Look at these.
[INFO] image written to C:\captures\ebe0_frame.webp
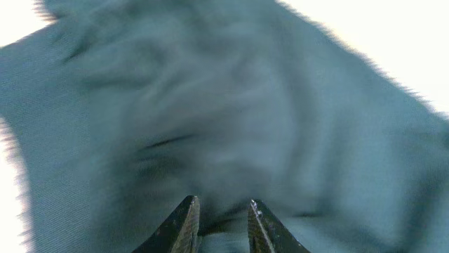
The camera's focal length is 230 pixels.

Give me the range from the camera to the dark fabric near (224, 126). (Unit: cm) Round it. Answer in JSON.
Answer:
{"answer_cm": 19}
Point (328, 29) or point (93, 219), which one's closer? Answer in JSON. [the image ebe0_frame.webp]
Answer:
{"answer": "point (93, 219)"}
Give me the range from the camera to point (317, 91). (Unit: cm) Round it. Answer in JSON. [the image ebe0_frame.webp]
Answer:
{"answer_cm": 21}
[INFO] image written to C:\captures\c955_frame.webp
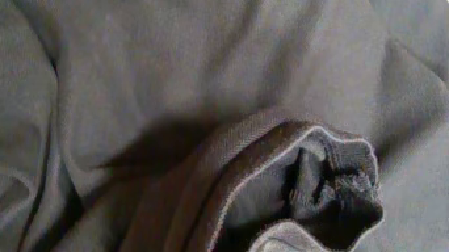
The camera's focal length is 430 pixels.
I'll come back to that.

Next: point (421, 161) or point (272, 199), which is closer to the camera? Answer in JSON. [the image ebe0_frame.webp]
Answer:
{"answer": "point (272, 199)"}
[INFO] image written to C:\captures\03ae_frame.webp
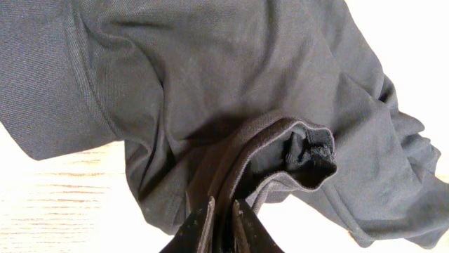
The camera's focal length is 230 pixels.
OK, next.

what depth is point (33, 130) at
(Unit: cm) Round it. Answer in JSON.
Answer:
{"answer_cm": 16}
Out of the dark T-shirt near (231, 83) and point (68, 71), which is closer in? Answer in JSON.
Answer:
{"answer": "point (68, 71)"}
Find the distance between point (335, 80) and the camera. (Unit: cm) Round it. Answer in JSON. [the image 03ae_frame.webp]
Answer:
{"answer_cm": 23}
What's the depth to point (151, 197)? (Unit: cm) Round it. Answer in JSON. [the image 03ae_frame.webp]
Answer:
{"answer_cm": 18}
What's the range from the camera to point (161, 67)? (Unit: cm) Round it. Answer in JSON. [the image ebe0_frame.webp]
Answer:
{"answer_cm": 19}
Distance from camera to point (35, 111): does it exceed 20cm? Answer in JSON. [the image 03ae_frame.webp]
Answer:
{"answer": false}
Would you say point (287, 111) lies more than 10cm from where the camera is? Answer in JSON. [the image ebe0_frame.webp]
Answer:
{"answer": true}
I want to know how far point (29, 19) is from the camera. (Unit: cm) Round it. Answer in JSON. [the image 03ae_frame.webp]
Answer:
{"answer_cm": 15}
